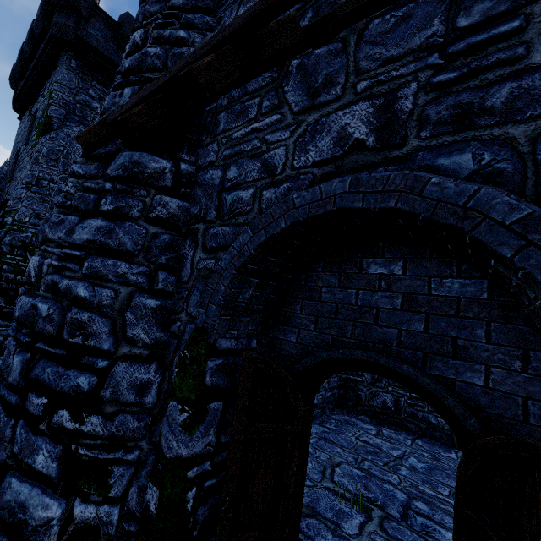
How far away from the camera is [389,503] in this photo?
498 centimetres

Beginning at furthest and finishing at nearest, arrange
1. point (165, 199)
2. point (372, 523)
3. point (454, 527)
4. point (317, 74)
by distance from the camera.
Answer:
point (372, 523), point (165, 199), point (317, 74), point (454, 527)

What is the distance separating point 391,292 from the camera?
9.51ft

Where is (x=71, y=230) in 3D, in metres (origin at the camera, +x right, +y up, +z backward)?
(-2.78, 0.56, -3.77)

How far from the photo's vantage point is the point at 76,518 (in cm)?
278

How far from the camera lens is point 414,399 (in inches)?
335

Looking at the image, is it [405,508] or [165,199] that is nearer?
[165,199]

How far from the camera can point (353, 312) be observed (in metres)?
3.11

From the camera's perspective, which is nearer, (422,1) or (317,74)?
(422,1)

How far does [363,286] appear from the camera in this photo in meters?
3.09

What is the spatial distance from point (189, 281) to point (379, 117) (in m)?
2.68

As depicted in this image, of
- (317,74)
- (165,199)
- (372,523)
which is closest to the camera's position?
(317,74)

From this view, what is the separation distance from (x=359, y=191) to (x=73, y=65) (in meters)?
17.5

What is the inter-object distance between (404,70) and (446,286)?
1.92 meters

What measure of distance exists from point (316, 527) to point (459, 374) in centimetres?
364

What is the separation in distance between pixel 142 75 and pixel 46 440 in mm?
5170

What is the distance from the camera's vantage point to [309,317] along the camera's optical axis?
11.3 ft

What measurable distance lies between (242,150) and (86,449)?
3.86m

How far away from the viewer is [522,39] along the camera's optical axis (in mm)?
1755

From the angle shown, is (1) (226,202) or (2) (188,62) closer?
(2) (188,62)

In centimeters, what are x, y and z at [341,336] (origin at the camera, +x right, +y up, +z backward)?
(83, -77, -314)

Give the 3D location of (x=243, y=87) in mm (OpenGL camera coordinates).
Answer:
(-346, 2379, -3516)

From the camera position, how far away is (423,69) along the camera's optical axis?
212 cm
